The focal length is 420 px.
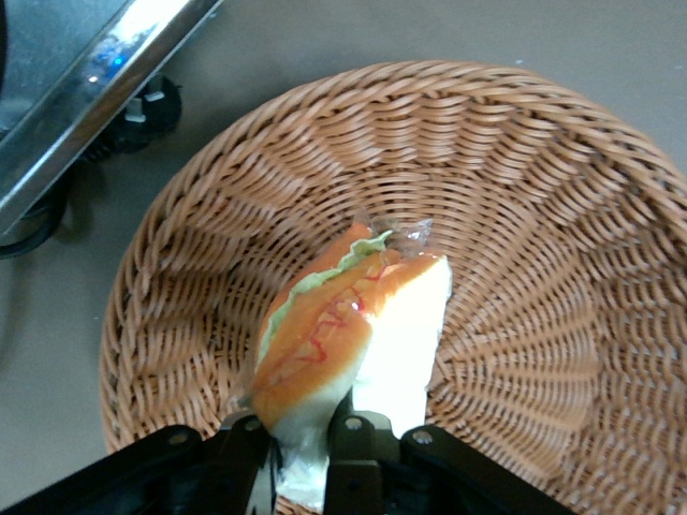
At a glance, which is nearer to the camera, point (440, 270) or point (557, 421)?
point (440, 270)

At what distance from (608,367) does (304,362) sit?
188 millimetres

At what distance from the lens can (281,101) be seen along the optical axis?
173mm

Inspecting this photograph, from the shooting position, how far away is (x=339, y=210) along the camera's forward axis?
0.218 meters

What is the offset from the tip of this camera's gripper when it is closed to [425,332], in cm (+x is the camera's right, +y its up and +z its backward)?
(4.4, 2.5, -0.4)

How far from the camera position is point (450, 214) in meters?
0.216

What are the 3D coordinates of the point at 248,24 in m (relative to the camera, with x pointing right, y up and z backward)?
(-0.052, 0.127, -0.219)

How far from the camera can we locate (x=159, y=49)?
150 millimetres

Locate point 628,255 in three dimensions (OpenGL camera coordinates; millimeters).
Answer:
(139, 4, -204)

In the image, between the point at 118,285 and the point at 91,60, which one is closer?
the point at 91,60

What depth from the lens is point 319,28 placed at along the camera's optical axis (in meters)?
0.220

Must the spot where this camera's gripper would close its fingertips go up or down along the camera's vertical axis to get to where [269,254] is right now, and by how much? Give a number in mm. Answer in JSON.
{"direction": "up", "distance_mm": 57}

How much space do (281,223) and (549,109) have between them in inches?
5.32

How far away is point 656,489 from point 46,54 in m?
0.345

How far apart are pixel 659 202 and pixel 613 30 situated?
0.110 metres

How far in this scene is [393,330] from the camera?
15.3 centimetres

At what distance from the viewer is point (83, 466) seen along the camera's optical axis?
24.7 cm

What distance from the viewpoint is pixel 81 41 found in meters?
0.177

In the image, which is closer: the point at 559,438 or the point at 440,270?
the point at 440,270

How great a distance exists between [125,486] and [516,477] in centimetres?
8.9

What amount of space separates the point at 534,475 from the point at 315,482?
0.568 ft

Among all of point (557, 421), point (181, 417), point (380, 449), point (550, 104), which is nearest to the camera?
point (380, 449)

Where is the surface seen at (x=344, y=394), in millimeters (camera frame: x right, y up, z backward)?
(-1, -40, -127)

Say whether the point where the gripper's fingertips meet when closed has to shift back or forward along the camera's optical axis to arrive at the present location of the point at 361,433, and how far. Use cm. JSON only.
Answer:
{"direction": "back", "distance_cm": 4.9}

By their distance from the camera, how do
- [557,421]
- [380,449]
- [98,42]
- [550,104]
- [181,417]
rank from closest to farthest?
1. [380,449]
2. [98,42]
3. [550,104]
4. [181,417]
5. [557,421]

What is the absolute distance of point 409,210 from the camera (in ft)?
0.715

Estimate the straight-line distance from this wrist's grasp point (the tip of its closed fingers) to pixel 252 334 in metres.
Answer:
0.072
